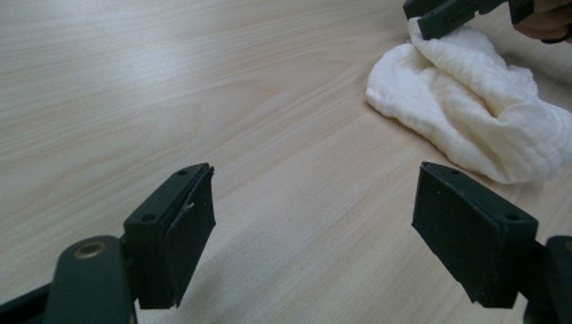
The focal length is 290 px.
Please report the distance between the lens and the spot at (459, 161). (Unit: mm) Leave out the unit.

198

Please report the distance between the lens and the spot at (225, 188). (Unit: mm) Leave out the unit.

155

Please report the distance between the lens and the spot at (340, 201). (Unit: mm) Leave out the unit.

164

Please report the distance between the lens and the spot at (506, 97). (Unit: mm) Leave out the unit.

185

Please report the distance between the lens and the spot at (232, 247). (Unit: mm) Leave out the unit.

138

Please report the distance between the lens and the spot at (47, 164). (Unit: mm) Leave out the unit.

144

